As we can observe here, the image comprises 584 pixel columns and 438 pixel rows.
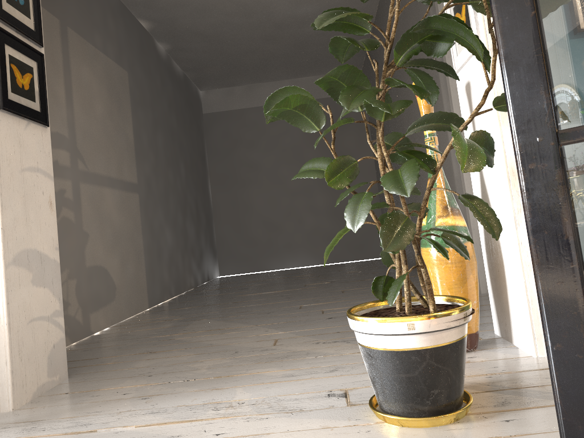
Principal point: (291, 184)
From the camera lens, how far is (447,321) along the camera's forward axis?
1314 millimetres

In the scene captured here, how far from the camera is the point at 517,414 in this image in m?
1.34

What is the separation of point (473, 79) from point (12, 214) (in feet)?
6.48

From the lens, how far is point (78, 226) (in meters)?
3.52

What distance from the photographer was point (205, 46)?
6.37 m

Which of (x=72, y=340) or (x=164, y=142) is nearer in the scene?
(x=72, y=340)

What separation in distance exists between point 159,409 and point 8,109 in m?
1.35

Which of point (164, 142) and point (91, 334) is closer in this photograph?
point (91, 334)

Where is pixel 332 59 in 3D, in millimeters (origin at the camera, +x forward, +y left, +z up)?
(7407, -599, 1842)

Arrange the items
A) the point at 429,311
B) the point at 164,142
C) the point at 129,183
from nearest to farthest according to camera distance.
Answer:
the point at 429,311, the point at 129,183, the point at 164,142

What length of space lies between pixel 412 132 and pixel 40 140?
173 centimetres

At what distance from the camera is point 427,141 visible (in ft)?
6.89

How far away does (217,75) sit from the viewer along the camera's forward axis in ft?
24.7

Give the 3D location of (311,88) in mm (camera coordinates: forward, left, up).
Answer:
(8107, -307, 1540)

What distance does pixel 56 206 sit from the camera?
3264mm

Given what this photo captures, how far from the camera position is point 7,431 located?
1.67 metres

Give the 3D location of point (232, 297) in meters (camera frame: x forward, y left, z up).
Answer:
(4.84, 0.57, -1.08)

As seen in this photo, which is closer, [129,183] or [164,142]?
[129,183]

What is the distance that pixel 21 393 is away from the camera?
1976 millimetres

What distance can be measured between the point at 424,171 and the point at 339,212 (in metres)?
3.55

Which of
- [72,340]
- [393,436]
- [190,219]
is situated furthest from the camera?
[190,219]

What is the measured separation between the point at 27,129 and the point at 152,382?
1.23 m

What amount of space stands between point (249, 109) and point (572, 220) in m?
7.43
